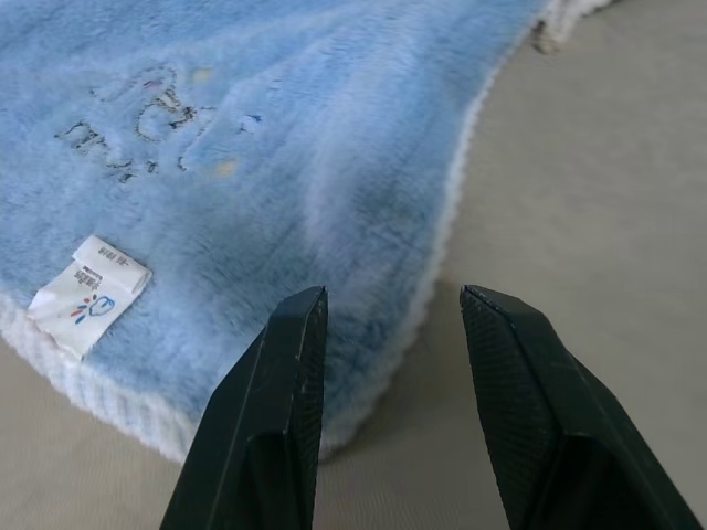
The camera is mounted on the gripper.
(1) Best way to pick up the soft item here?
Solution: Pinch a fold of the blue cloth near its edge and lift gently, without pulling on the label.
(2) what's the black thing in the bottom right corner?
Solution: a gripper finger
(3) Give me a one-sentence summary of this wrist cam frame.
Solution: Two black gripper fingers are poised over a fuzzy blue cloth with a pale edge, embroidery and a white label, lying on a plain beige surface.
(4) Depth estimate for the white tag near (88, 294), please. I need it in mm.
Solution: About 112 mm.
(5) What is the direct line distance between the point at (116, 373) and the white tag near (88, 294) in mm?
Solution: About 23 mm.
